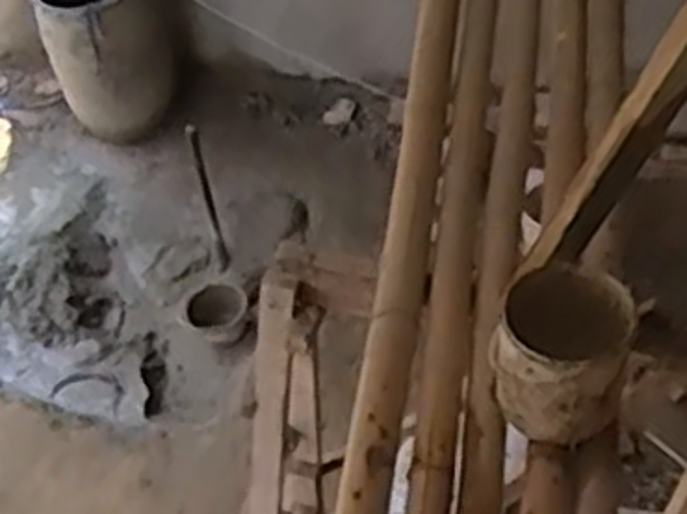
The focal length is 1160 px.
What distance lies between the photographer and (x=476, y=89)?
246.9 cm

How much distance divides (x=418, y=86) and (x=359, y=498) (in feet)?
3.13

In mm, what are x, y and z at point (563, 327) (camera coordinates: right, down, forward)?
(301, 96, 1582)

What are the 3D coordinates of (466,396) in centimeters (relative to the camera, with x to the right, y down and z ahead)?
(18.4, 20.7, 172.3)

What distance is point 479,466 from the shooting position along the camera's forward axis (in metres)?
1.63

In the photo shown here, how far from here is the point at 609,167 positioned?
1576 millimetres

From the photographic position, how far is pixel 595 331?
155.0 centimetres

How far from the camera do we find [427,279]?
192.1 cm

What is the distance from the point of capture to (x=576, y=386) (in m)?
1.56

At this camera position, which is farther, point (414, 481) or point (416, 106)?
point (416, 106)

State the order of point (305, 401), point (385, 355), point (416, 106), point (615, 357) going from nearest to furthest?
point (615, 357), point (385, 355), point (416, 106), point (305, 401)

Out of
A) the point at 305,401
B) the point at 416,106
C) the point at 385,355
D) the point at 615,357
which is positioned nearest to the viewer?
the point at 615,357

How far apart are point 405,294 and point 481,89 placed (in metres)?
0.73

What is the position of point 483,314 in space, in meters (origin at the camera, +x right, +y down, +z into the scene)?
(0.229, 0.094, 1.887)

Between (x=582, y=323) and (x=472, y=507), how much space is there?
295 mm

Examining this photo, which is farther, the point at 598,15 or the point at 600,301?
the point at 598,15

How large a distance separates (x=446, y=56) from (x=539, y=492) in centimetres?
110.0

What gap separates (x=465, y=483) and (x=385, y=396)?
179mm

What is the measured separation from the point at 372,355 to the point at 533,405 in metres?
0.28

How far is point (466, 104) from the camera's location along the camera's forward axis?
2.44m

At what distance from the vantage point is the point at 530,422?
1.63 m

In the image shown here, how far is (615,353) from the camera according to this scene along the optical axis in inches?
60.57
